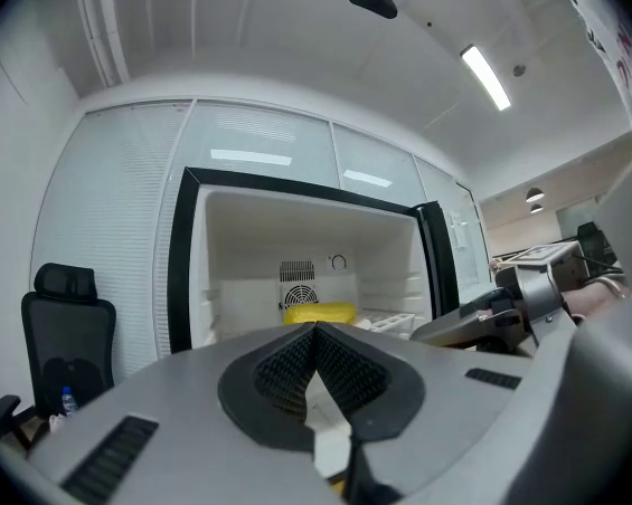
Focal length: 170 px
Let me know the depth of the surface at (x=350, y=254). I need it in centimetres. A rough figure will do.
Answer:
about 47 centimetres
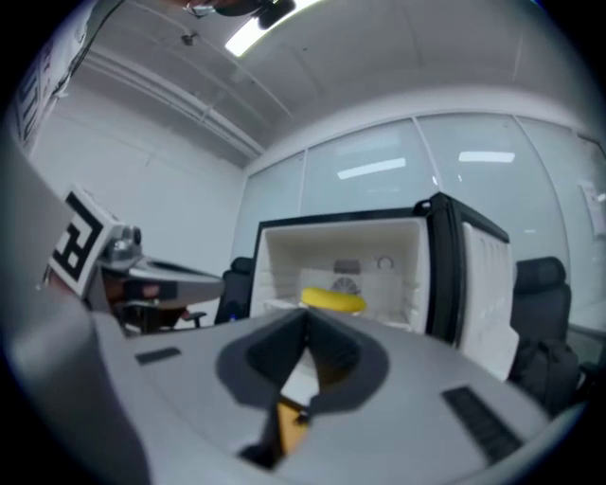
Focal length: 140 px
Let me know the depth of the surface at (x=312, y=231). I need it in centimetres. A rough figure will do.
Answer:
about 33 centimetres
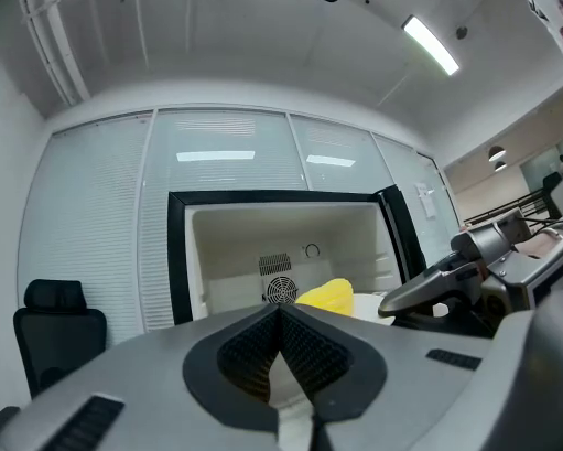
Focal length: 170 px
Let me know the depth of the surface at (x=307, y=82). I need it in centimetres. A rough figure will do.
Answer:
about 168 centimetres
